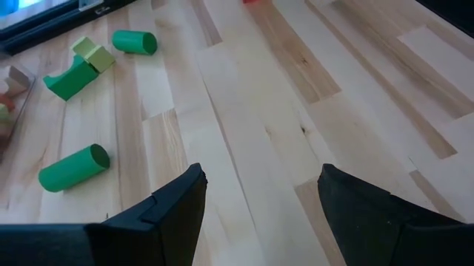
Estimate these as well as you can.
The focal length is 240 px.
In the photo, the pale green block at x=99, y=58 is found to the left of the gripper.
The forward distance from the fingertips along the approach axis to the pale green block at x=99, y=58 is 269 mm.
